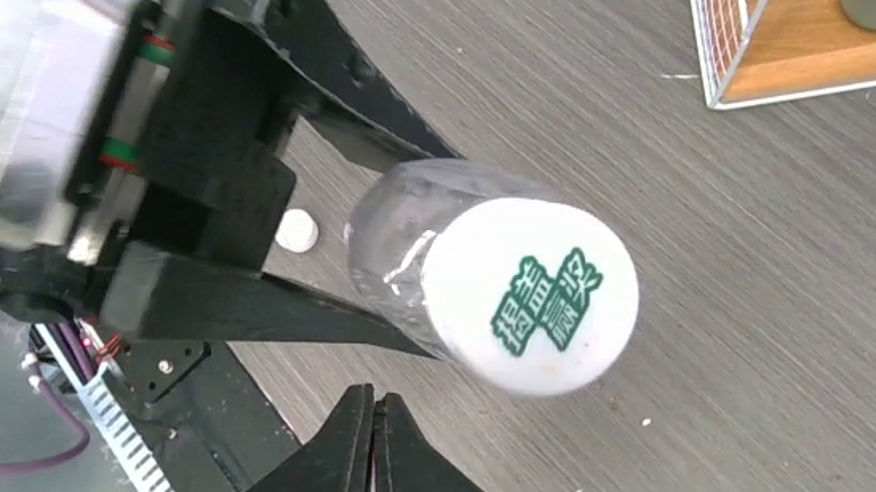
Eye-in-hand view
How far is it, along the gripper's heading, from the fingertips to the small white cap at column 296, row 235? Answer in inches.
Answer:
11 in.
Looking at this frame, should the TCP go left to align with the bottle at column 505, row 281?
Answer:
No.
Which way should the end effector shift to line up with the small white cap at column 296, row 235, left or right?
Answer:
Left.
